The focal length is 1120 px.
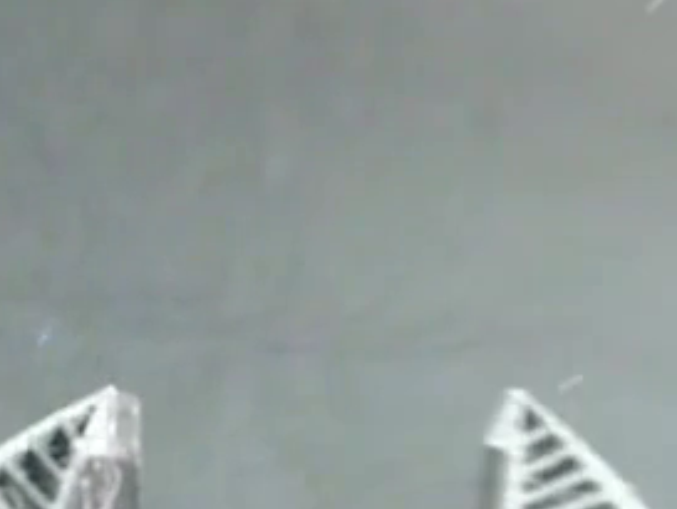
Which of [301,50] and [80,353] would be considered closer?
[80,353]

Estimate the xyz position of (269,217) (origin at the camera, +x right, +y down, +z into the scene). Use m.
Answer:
(-0.019, -0.010, 0.310)

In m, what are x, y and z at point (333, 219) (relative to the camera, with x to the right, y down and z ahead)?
(-0.001, -0.010, 0.317)

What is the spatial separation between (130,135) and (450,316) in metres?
0.101

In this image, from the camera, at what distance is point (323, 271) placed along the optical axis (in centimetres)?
30.6

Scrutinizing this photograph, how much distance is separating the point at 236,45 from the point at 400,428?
0.128m

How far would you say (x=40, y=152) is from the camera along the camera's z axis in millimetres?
295

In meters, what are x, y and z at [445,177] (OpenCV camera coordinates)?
(0.031, -0.023, 0.339)

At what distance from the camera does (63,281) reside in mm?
276

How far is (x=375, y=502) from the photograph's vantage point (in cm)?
27.4

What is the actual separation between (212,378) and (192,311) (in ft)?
0.063

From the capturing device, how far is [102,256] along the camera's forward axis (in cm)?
28.4

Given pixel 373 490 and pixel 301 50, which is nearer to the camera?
pixel 373 490

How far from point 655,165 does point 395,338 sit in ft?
0.395

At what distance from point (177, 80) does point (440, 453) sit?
129 millimetres

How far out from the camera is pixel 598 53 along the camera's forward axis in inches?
15.49

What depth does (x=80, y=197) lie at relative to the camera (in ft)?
0.956

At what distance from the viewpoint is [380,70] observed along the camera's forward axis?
355 millimetres

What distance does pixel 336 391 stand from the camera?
0.287m

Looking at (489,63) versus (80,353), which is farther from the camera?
(489,63)

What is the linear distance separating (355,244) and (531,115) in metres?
0.086
